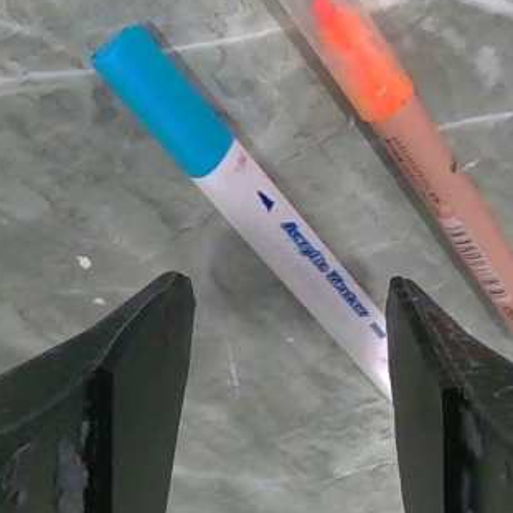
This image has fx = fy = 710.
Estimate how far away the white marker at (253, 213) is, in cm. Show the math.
Real span ~ 1.3 cm
Edges: (235, 230), (280, 190)
Apparent span = sqrt((280 - 235)**2 + (230 - 190)**2) = 60 px
Distance = focal length * real span / apparent span = 710 * 1.3 / 60 = 15.4 cm
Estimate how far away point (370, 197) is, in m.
0.16
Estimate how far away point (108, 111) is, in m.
0.14
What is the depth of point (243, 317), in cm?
17.4
